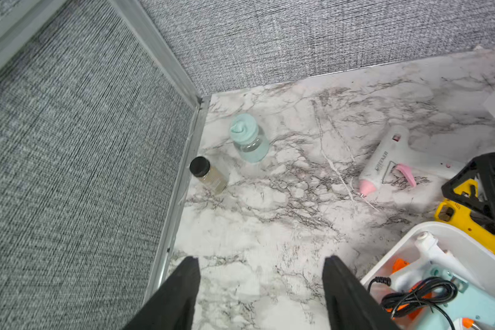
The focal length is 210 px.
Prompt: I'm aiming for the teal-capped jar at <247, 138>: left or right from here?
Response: left

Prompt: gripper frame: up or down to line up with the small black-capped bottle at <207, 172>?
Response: down

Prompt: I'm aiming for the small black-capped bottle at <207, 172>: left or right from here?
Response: left

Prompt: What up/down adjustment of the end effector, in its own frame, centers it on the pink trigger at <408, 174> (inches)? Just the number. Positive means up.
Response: -5.2

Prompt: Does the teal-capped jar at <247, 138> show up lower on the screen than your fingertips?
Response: no

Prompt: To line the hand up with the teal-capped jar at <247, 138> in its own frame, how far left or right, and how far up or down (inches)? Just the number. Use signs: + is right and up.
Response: (-0.7, -3.9)

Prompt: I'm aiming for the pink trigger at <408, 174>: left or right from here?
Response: right

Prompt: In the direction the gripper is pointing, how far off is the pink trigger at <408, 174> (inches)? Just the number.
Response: 10.5

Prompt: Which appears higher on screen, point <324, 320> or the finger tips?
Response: the finger tips

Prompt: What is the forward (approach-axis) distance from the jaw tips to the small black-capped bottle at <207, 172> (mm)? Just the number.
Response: 311

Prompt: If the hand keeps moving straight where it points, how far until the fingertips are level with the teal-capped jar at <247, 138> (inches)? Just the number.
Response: 13.8

